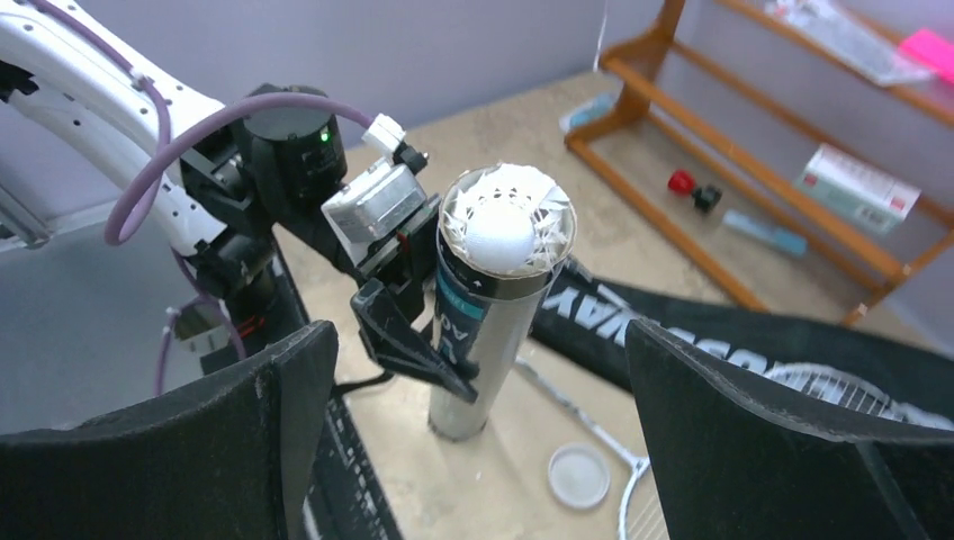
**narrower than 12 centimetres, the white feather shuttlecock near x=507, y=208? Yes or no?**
yes

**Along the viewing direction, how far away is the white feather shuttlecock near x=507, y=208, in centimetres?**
Estimated at 19 centimetres.

